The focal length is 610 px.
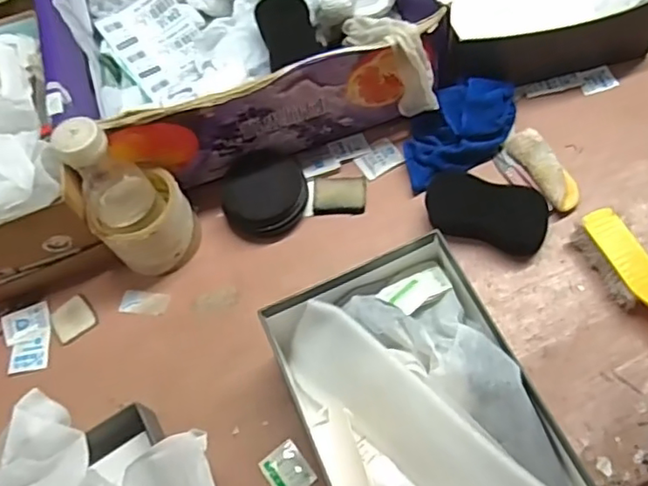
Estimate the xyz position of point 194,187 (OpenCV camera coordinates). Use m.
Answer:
(-0.142, -0.063, 0.700)

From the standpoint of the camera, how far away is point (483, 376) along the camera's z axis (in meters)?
0.470

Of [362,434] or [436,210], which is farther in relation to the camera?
[436,210]

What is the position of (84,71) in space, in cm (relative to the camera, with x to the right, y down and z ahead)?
(-24.6, -17.8, 65.9)

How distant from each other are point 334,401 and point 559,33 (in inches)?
18.95

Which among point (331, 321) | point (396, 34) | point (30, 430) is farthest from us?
point (396, 34)

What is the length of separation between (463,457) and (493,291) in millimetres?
180

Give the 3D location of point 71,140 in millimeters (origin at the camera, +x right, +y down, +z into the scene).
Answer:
(-207, -85, 530)

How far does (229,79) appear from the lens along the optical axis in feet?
2.185

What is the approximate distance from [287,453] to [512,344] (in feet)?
0.757

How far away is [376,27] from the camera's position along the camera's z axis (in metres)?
0.629

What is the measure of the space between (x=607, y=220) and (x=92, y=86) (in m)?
0.551

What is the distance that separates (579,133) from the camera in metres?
0.673

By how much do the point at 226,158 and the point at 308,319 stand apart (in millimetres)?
235

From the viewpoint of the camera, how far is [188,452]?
510 mm

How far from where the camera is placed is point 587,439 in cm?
51.4

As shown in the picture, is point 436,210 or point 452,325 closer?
point 452,325

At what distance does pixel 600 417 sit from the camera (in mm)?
520

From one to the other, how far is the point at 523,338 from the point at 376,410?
162 millimetres

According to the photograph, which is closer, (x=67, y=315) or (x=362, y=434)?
(x=362, y=434)

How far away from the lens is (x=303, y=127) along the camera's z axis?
0.674m

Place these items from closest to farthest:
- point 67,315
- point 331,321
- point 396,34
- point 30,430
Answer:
point 30,430, point 331,321, point 396,34, point 67,315

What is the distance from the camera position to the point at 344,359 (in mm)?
529
